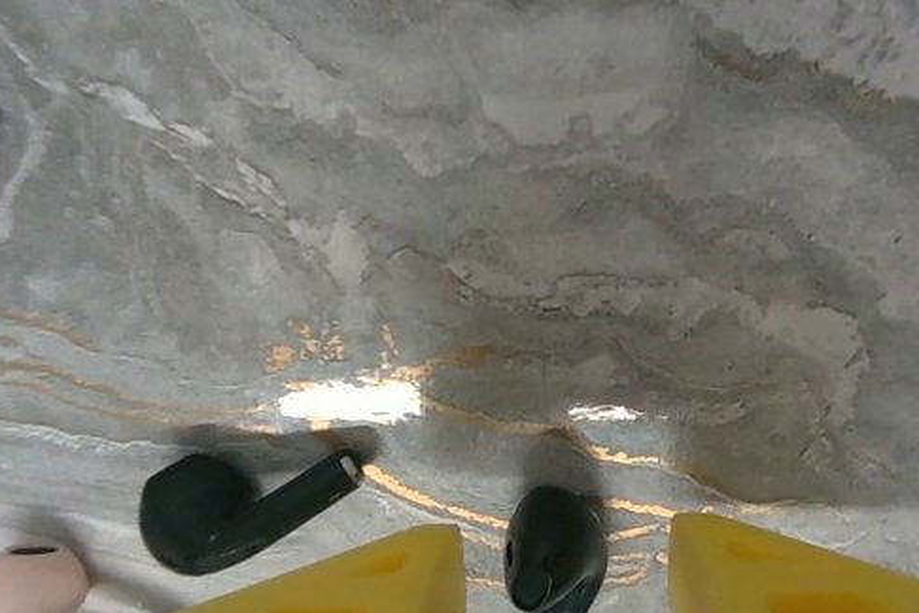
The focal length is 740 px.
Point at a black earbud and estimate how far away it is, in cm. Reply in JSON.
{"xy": [205, 519], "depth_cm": 10.2}
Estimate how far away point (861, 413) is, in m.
0.095
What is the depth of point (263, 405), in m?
0.106
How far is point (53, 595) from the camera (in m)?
0.115
